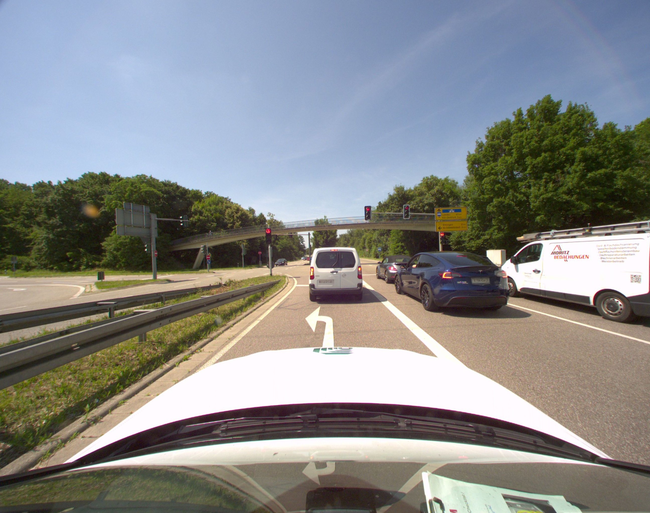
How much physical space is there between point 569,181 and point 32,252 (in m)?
91.7

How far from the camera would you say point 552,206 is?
18.0 m

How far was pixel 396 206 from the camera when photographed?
39.1 meters

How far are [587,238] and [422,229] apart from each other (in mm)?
30294

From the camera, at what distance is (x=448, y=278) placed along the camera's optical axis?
588cm

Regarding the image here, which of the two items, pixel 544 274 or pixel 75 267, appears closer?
pixel 544 274

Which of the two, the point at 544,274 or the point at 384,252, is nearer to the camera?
the point at 544,274

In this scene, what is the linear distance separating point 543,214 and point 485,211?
20.3ft

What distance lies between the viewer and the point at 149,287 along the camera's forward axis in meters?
16.0

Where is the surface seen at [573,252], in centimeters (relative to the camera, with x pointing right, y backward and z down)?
(625, -624, -6)

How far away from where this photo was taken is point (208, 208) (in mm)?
58682

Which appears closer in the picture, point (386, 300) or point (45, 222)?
point (386, 300)

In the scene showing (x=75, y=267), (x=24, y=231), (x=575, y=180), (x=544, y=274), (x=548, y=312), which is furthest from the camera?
(x=24, y=231)

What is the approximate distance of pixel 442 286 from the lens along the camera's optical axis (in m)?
5.87

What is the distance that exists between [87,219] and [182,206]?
16.4 meters

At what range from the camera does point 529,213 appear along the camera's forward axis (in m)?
21.0

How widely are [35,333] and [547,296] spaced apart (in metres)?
13.1

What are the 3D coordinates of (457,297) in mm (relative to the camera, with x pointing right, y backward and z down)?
(3005, -5731, 988)

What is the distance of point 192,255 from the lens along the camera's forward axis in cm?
5495

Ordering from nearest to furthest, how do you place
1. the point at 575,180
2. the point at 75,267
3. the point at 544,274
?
the point at 544,274
the point at 575,180
the point at 75,267

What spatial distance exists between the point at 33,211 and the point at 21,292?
5550cm

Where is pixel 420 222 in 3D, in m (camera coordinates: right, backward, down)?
(12.75, -34.20, -4.50)

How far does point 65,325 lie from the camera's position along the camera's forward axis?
20.8ft
